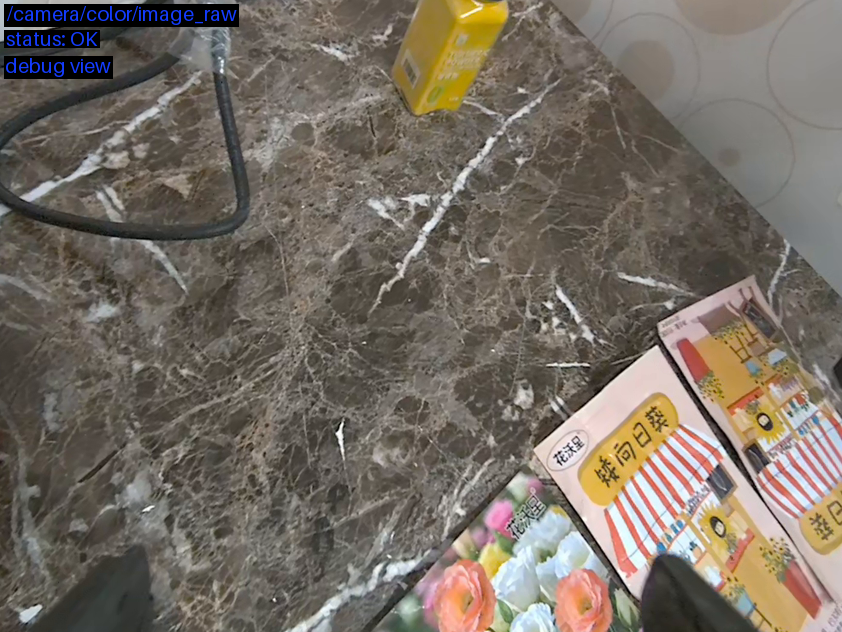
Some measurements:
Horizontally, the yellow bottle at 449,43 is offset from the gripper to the right.
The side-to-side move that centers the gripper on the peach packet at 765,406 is 0.248 m to the right.
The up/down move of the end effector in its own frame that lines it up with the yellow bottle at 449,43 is 0.041 m up.
